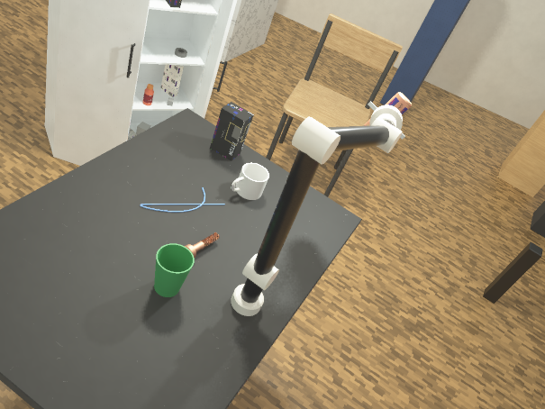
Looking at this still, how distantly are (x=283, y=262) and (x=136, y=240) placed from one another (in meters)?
0.398

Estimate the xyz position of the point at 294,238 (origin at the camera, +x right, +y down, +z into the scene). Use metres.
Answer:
(0.063, 0.099, 1.500)

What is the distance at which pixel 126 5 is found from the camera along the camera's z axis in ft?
6.459

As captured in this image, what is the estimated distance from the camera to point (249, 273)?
117.2 cm

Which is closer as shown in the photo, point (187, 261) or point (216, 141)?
point (187, 261)

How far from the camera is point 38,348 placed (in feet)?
3.398

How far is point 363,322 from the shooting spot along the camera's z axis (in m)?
2.374

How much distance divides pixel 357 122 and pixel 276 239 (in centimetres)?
180.8

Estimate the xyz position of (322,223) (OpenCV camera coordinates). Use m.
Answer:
(0.156, 0.060, 1.586)

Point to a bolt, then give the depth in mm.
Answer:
(202,243), 1334 mm

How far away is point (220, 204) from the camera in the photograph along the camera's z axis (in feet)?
4.919

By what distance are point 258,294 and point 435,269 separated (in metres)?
1.841

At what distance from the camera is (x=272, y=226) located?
105.1 centimetres

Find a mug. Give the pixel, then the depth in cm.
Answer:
(249, 186), 152.3 cm

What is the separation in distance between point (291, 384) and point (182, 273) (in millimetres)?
1078

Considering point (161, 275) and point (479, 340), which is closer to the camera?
point (161, 275)

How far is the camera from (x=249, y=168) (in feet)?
5.171

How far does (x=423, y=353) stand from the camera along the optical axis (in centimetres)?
235.3

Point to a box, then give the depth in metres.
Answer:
(231, 131), 1.603 metres

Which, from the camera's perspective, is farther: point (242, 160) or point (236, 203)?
point (242, 160)
